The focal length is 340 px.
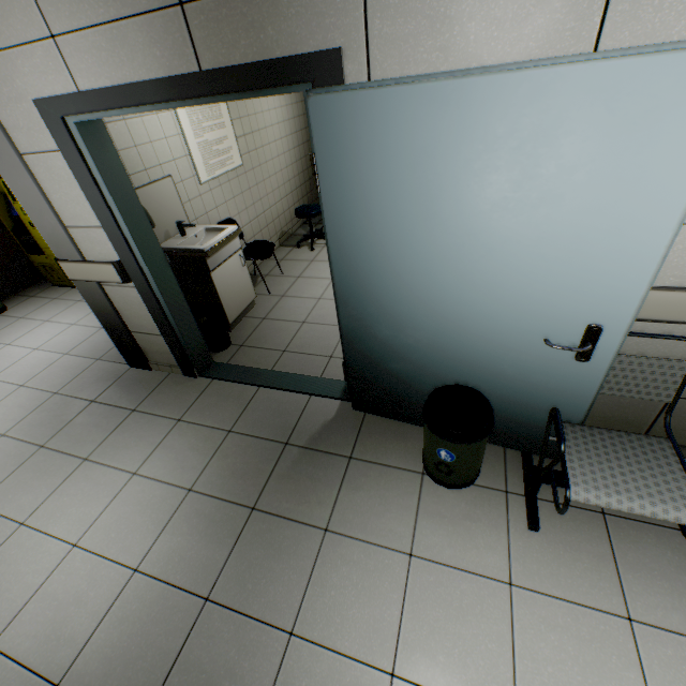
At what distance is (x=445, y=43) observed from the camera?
4.28ft

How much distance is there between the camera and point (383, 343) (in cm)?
215

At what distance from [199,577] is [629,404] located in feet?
8.78

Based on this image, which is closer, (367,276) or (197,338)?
(367,276)

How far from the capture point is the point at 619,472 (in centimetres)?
165

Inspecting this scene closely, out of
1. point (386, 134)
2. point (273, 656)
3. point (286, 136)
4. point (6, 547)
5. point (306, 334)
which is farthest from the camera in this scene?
point (286, 136)

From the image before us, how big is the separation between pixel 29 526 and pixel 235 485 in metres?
1.37

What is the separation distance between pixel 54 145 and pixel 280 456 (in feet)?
8.15

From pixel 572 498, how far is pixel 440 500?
73 cm

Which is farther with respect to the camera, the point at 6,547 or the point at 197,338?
the point at 197,338

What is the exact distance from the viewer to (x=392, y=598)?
5.72 feet

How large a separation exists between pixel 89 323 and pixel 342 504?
4080 mm

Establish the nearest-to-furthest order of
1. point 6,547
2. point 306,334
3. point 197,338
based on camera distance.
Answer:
point 6,547
point 197,338
point 306,334

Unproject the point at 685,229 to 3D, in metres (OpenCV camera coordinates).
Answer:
(1.43, -0.47, 1.43)

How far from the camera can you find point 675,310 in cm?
159

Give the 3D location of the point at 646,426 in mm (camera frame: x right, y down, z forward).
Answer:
(1851, 506, 2090)

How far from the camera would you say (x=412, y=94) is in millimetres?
1315

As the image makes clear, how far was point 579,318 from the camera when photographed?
1.59 meters

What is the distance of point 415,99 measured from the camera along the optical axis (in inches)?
51.9

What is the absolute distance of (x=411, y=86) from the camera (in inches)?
51.2

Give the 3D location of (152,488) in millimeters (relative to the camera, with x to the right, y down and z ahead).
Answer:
(-1328, 1014, 2395)

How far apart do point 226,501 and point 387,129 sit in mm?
2303

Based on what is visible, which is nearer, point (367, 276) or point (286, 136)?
point (367, 276)
